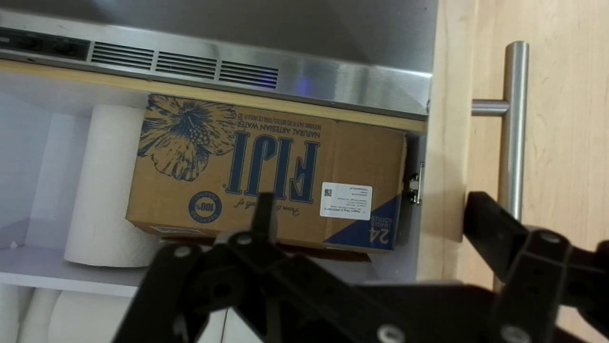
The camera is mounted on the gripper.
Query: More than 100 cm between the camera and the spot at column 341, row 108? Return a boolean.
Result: false
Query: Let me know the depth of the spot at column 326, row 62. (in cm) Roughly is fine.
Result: 51
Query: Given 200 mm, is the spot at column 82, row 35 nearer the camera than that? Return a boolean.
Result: false
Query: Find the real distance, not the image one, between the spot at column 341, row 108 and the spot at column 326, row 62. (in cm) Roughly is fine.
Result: 7
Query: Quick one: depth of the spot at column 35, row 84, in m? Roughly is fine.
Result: 0.55
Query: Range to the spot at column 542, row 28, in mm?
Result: 549
